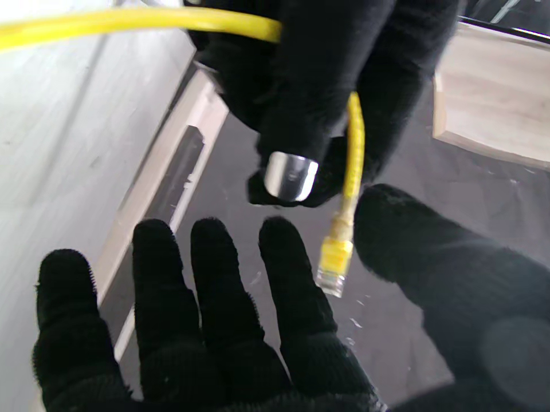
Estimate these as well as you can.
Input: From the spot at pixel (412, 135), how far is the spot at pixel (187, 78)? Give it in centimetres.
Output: ~49.0 centimetres
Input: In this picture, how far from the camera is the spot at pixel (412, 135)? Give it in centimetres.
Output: The spot at pixel (412, 135) sits about 67.8 centimetres away.
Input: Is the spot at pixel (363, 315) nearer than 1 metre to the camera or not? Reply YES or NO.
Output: YES.
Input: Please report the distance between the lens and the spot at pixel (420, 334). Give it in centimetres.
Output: Somewhere near 50.9 centimetres.
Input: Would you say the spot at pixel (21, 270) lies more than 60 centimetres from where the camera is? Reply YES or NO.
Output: NO.
